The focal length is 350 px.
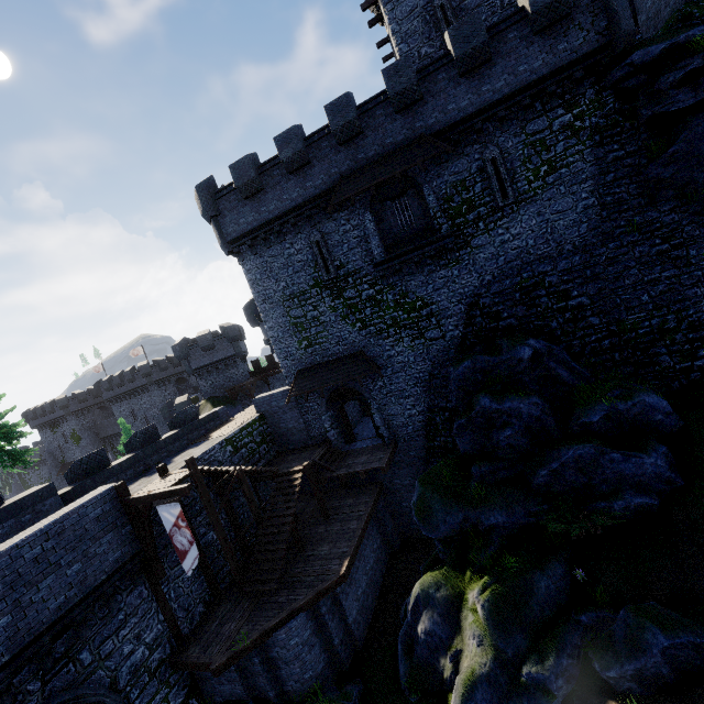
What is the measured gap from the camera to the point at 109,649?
38.7 feet

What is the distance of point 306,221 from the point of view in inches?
758

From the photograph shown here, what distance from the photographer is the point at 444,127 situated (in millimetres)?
15898

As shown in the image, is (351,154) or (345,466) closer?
(351,154)

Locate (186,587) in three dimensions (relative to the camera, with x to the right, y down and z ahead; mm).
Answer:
(-6937, 9887, 14750)

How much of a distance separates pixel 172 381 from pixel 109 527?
4624cm

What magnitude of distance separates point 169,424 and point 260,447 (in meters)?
5.82

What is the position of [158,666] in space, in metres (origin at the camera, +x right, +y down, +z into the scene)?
(-7.13, 11.60, 13.00)

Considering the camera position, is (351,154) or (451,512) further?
(351,154)

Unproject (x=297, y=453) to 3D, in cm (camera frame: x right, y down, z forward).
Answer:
(-330, 617, 2134)

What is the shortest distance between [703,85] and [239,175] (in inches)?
769

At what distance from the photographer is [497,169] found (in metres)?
15.9

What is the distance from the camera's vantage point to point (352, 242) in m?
18.7

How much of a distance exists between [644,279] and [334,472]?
54.8 feet

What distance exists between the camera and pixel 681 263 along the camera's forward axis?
46.4 ft

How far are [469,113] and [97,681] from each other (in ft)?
82.9

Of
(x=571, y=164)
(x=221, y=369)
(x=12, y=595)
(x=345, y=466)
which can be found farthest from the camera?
(x=221, y=369)

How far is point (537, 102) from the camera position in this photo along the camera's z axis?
49.3 ft

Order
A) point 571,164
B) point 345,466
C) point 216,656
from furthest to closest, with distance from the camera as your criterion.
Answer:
1. point 345,466
2. point 571,164
3. point 216,656

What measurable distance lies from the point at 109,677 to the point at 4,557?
552 centimetres

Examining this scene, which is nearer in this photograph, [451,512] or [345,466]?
[451,512]

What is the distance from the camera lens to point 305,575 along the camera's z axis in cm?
1521

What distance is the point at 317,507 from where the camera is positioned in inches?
811
